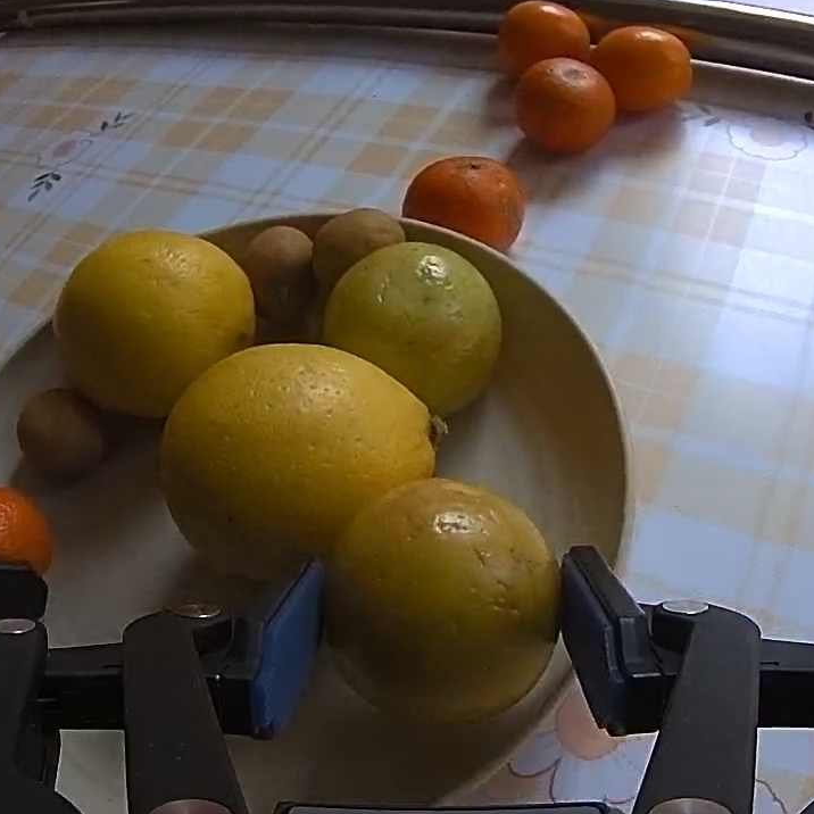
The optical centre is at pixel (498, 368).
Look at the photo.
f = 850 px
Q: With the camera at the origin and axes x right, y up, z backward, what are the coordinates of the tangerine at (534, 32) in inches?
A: (1.5, 5.5, -12.9)
